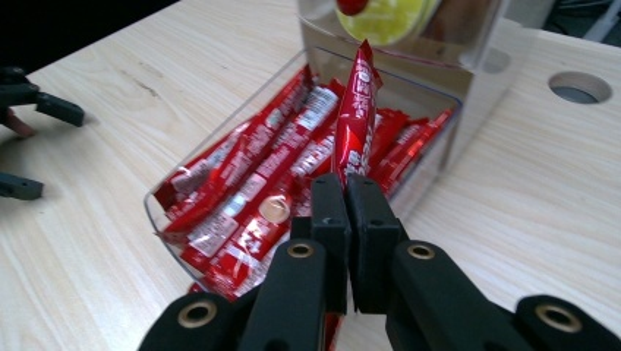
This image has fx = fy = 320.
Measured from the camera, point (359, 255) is 3 in away.
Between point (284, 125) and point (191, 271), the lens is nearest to point (191, 271).
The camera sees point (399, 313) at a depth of 3 in.
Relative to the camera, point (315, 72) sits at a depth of 10 in.
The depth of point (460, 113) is 7 in.
